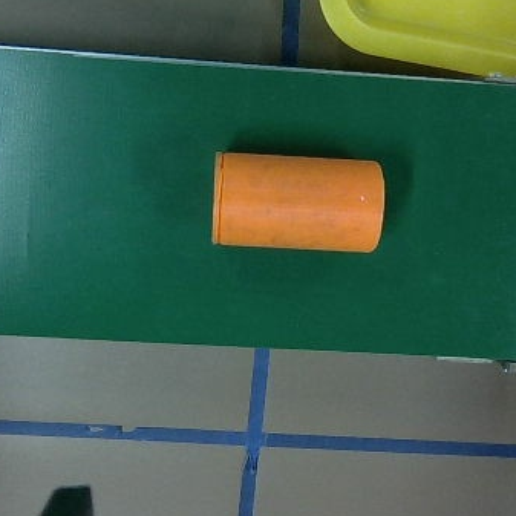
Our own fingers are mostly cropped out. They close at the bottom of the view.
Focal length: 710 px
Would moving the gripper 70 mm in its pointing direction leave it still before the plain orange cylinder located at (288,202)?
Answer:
yep
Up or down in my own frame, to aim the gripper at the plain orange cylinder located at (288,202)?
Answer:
up
